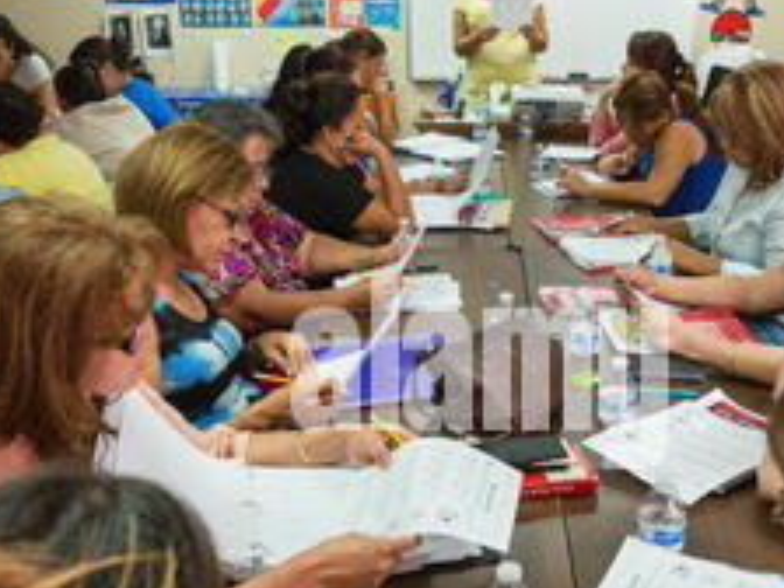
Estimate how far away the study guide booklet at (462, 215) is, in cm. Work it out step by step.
Edges: (413, 211), (512, 213)
Actual size ≈ 37.4 cm
Size in pixels = √((512 - 413)² + (213 - 211)²) = 99 px
Focal length ≈ 940 px
Depth = focal length × actual size / size in pixels = 940 × 37.4 / 99 = 355.1 cm
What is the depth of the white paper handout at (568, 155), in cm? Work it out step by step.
Edges: (540, 153), (597, 156)
Actual size ≈ 27.8 cm
Size in pixels = √((597 - 540)² + (156 - 153)²) = 57 px
Depth = focal length × actual size / size in pixels = 940 × 27.8 / 57 = 458.5 cm
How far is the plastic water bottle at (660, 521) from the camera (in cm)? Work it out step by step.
Edges: (661, 491), (661, 548)
Actual size ≈ 9.3 cm
Size in pixels = 548 - 491 = 57 px
Depth = focal length × actual size / size in pixels = 940 × 9.3 / 57 = 153.4 cm
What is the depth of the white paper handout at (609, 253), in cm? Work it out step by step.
Edges: (558, 246), (656, 248)
Actual size ≈ 32.2 cm
Size in pixels = √((656 - 558)² + (248 - 246)²) = 98 px
Depth = focal length × actual size / size in pixels = 940 × 32.2 / 98 = 308.9 cm
